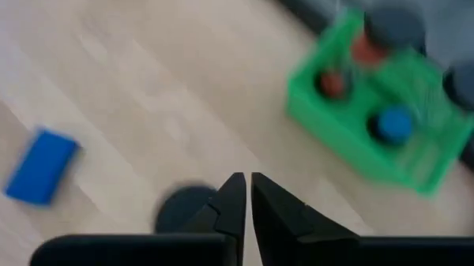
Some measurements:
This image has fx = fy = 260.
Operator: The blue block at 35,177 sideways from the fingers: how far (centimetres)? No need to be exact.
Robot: 17 left
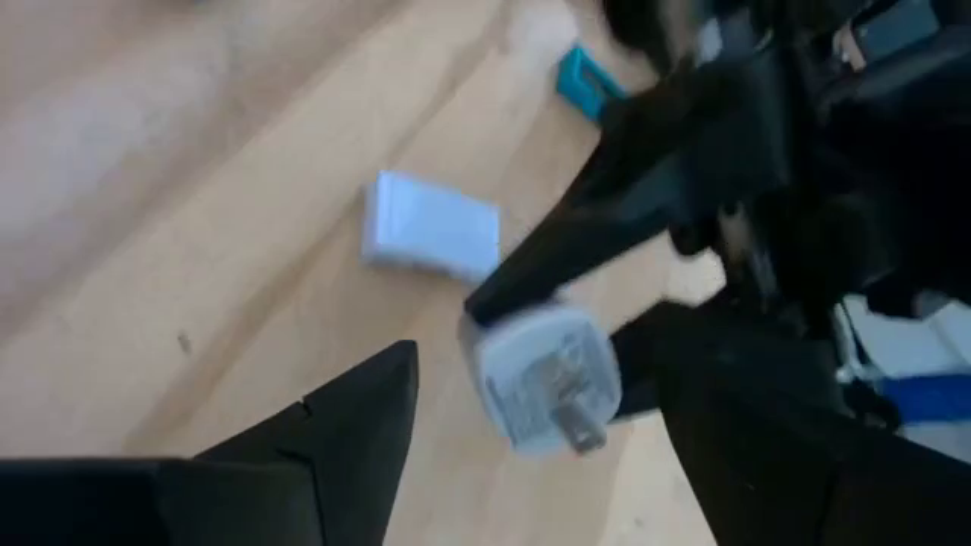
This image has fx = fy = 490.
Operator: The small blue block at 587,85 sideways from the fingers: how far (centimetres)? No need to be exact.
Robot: 6 right
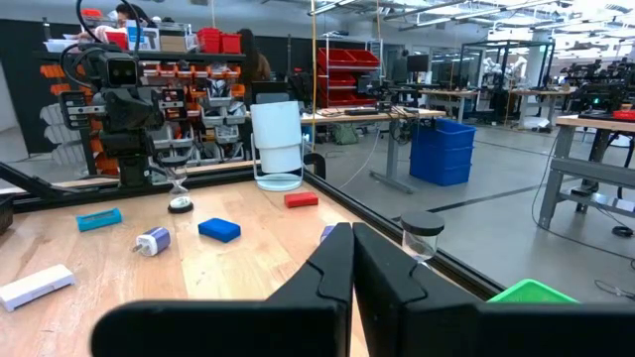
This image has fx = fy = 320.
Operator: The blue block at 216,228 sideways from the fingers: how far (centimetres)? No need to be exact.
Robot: 17 left
